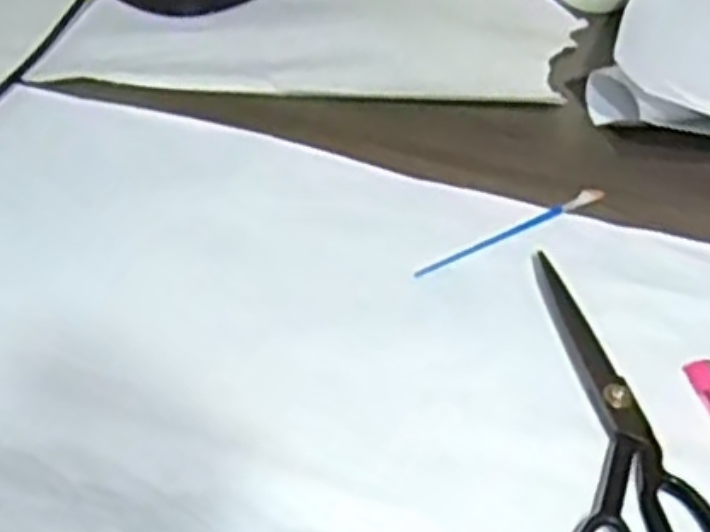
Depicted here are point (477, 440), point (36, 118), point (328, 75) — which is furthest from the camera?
point (328, 75)

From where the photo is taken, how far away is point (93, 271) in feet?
2.065

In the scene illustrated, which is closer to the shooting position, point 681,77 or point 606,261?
point 606,261

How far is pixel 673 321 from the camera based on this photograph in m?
0.628

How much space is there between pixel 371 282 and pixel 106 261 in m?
0.170

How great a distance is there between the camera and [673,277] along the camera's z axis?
2.137 ft

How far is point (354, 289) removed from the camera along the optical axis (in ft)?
2.099

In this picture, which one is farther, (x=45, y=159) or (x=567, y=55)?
(x=567, y=55)

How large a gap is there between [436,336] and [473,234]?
8.3 centimetres

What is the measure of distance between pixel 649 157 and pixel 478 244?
17.3 centimetres

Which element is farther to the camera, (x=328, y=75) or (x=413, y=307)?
(x=328, y=75)

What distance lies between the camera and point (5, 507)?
1.712 ft

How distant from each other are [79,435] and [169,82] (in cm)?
32.2

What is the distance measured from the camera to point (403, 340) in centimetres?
62.1

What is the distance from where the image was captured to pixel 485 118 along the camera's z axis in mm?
773

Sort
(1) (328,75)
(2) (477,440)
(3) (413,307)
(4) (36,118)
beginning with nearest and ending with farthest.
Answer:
(2) (477,440) < (3) (413,307) < (4) (36,118) < (1) (328,75)

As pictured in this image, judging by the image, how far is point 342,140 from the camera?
74.0cm

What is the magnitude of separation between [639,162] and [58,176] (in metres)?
0.412

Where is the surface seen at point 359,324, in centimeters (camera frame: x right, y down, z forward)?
(0.2, 3.7, 62.5)

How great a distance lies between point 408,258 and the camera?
653mm

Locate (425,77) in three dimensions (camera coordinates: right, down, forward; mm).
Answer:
(55, -147, 796)

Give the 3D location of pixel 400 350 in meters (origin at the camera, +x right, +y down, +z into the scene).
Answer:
(0.027, 0.052, 0.618)

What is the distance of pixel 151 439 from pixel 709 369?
32.9 cm
